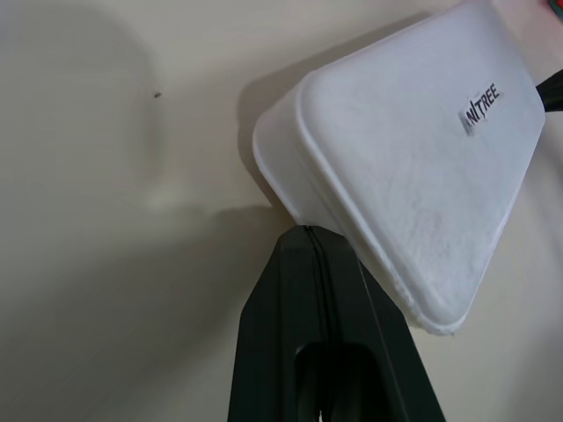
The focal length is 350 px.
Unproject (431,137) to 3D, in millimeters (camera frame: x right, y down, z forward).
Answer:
(48, -24, 111)

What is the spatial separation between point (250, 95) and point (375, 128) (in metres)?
0.05

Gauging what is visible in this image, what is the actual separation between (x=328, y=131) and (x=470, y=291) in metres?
0.06

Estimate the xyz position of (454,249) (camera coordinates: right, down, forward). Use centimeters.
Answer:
(5.0, 1.1, 10.0)

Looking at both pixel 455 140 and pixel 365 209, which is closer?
pixel 365 209

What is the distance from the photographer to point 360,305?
6.2 centimetres

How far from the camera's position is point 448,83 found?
0.13 m

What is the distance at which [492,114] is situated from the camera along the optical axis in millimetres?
143

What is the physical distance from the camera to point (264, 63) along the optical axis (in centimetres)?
12.6

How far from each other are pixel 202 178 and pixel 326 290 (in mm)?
55

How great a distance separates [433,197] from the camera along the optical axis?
101 millimetres

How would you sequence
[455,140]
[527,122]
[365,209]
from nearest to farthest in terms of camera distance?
[365,209] < [455,140] < [527,122]

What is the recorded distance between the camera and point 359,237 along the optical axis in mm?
88

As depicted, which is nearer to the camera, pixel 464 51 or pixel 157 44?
pixel 157 44

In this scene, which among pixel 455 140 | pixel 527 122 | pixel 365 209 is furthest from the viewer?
pixel 527 122

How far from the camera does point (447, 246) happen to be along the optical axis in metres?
0.10

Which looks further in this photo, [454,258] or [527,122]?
[527,122]

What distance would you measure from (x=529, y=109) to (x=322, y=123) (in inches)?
5.70

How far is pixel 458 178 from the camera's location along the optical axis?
11.3cm

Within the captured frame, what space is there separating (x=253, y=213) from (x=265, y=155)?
0.02 metres

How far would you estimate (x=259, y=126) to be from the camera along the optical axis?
0.10 metres

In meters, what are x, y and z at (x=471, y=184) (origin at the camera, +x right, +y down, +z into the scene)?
(0.064, -0.010, 0.117)

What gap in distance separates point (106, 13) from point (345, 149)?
0.08 meters
